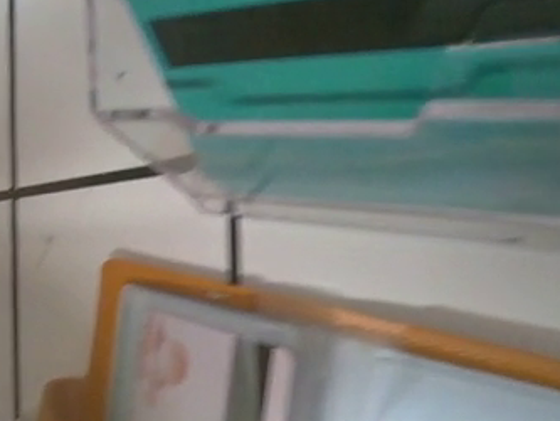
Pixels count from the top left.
Operator: what's the real distance the spot at pixel (288, 197) to the spot at pixel (12, 138)
Robot: Roughly 5.0 inches in a straight line.
Operator: Please tell me whether the spot at pixel (419, 51) or the spot at pixel (241, 224) is farther from the camera.
Robot: The spot at pixel (241, 224) is farther.
Operator: What distance is there between the spot at pixel (98, 54) and the spot at pixel (241, 224)?
Robot: They're about 3.2 inches apart.
Operator: How far is the spot at pixel (98, 54) from where the picture was taken?
Robot: Roughly 8.7 inches.
Operator: Of the spot at pixel (123, 184) and the spot at pixel (12, 138), which has the smaller depth?
Robot: The nearer one is the spot at pixel (123, 184).
Operator: How far does the camera sit from the spot at pixel (288, 197)?
Robot: That's 6.7 inches.
